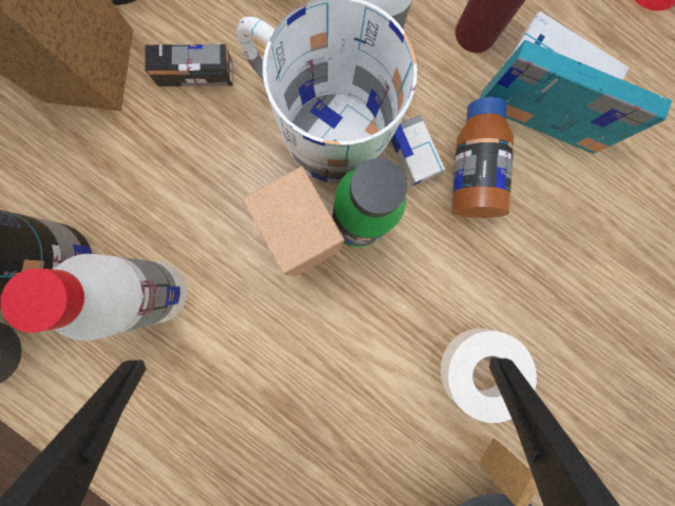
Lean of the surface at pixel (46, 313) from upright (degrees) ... 90
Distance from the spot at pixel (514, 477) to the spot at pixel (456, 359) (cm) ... 8.5
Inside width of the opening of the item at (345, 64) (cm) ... 8.5
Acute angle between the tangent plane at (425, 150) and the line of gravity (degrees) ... 90
